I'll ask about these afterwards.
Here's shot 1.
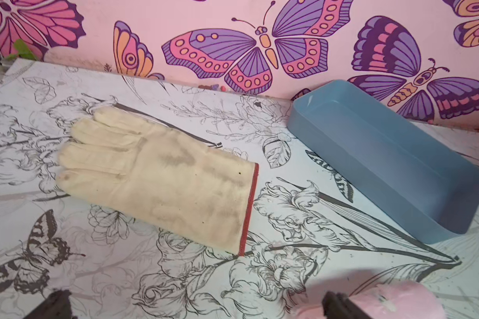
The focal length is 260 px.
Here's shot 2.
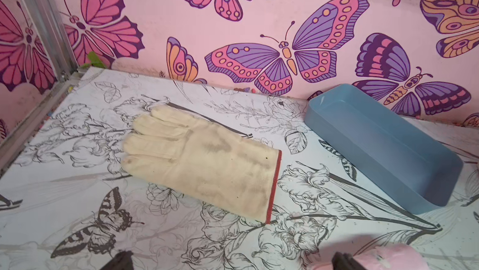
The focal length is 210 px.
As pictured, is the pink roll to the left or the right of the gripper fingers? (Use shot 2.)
Right.
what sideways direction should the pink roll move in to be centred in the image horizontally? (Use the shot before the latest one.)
Left.
